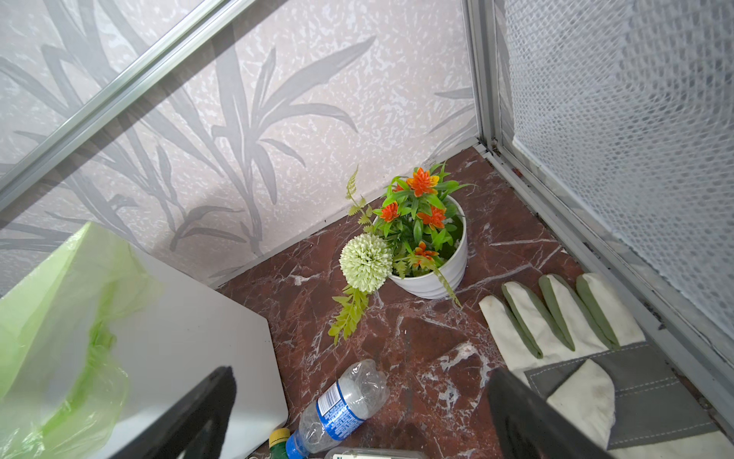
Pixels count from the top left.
Using the gripper's own axes, the move from the fingertips to the blue-labelled bottle near (x=341, y=406) is 18 mm to the left, 244 mm down and 137 mm forward.
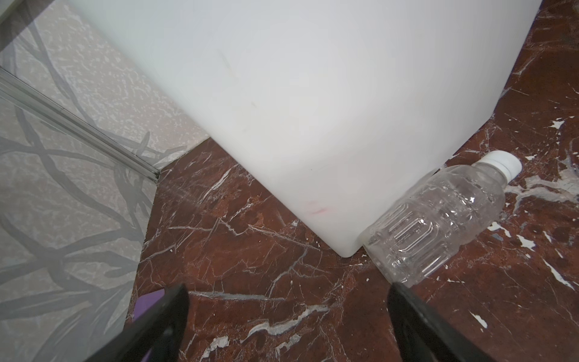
Using the gripper's own axes, the move from the fingertips to the white cap near (x=502, y=165) is 206 mm to the right, 13 mm up and 115 mm forward.
